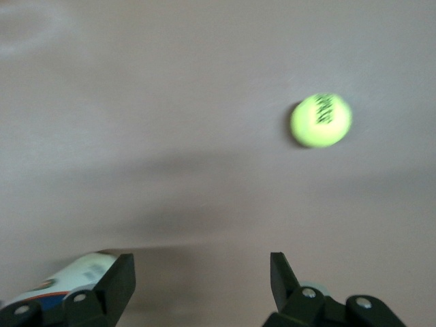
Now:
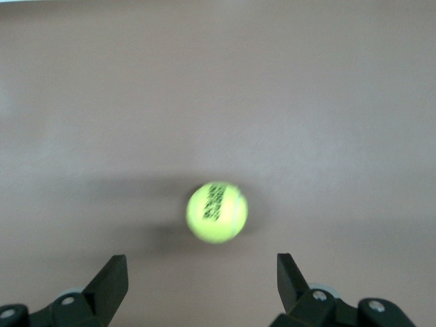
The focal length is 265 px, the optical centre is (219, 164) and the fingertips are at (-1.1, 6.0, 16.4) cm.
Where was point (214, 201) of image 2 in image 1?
[325, 107]
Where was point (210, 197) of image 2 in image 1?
[320, 104]
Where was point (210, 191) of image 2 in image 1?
[317, 99]
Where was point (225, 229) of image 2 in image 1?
[336, 131]
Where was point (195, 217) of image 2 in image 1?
[307, 124]
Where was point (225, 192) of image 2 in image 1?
[333, 98]
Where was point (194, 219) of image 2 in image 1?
[305, 127]
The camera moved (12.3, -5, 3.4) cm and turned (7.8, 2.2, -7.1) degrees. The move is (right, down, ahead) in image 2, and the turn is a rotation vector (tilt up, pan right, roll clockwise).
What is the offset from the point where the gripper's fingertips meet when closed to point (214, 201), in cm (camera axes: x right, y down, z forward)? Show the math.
In image 1: (325, 107)
Lens distortion: small
Corrected for the turn = (325, 107) rotated by (-7.8, -2.2, 7.1) degrees = (316, 157)
Shift in x = 316 - 214 = 102 px
Pixels from centre = 316 - 219 = 97 px
Depth = (focal length * move right - pixels from centre * move ahead) / shift = (265 * 12.3 - 97 * 3.4) / 102 = (3259.5 - 329.8) / 102 = 2929.7 / 102 = 28.7 cm
Right of the camera = (x - centre x) * depth / focal length = (214 - 219) * 28.7 / 265 = -0.5 cm
Down from the camera = (y - centre y) * depth / focal length = (201 - 164) * 28.7 / 265 = 4.0 cm
Offset = (right, down, depth) - fingertips = (-0.5, 4.0, 28.7) - (-1.1, 6.0, 16.4) = (0.6, -2.0, 12.3) cm
Would closing now pinch that exact spot? no
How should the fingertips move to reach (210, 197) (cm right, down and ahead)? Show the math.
In image 1: (320, 104)
Lens distortion: small
Corrected for the turn = (320, 104) rotated by (-7.8, -2.2, 7.1) degrees = (311, 153)
Shift in x = 311 - 210 = 101 px
Pixels from centre = 311 - 219 = 92 px
Depth = (focal length * move right - pixels from centre * move ahead) / shift = (265 * 12.3 - 92 * 3.4) / 101 = (3259.5 - 312.8) / 101 = 2946.7 / 101 = 29.2 cm
Right of the camera = (x - centre x) * depth / focal length = (210 - 219) * 29.2 / 265 = -1.0 cm
Down from the camera = (y - centre y) * depth / focal length = (197 - 164) * 29.2 / 265 = 3.6 cm
Offset = (right, down, depth) - fingertips = (-1.0, 3.6, 29.2) - (-1.1, 6.0, 16.4) = (0.1, -2.4, 12.8) cm
Would closing now pinch that exact spot? no
